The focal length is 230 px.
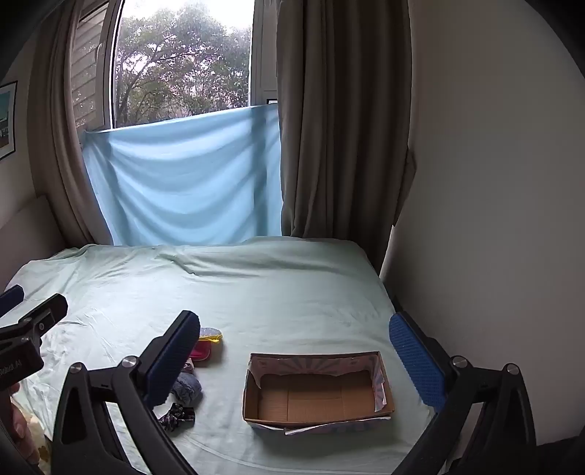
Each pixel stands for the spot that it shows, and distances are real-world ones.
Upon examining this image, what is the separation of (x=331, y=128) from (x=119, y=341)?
42.39 inches

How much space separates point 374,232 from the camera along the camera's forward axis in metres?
1.024

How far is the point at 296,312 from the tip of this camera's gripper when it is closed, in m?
0.583

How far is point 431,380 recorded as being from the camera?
0.066 m

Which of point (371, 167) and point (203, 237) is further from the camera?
point (203, 237)

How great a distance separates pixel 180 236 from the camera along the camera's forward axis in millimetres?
1176

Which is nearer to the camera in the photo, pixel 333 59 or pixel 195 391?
pixel 195 391

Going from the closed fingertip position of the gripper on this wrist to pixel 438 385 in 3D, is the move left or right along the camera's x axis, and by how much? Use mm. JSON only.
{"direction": "right", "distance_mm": 54}

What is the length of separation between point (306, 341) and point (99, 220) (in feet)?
4.345

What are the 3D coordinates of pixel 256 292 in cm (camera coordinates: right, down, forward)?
(-12.4, 15.1, 75.7)

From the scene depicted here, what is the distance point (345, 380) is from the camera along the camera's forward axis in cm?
48.6

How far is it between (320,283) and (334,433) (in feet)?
1.670

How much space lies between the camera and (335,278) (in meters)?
0.808

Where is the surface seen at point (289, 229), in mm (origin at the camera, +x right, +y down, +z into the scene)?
(-12, -85, 1010)

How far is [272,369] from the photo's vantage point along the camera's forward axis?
493 mm

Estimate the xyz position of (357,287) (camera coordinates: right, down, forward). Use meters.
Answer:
(0.229, 0.139, 0.765)

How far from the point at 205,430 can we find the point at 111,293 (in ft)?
2.210

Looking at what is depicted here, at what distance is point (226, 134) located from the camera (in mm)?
930

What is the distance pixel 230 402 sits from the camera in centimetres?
44.1

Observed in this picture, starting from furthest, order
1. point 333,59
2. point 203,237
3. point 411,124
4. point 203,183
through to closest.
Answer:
point 203,237 → point 203,183 → point 411,124 → point 333,59

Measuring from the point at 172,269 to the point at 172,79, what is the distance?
3.121 feet

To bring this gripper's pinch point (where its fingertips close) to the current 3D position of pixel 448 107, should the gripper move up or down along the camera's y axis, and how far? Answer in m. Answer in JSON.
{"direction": "up", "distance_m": 0.479}

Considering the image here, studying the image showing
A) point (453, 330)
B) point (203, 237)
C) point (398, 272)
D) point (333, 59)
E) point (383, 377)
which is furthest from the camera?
point (203, 237)

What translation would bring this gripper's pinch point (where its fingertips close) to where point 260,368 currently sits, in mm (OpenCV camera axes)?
(-78, 256, 360)

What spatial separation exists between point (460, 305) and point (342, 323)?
37.6 cm

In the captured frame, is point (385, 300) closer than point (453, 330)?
No

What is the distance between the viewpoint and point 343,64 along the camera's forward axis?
0.628m
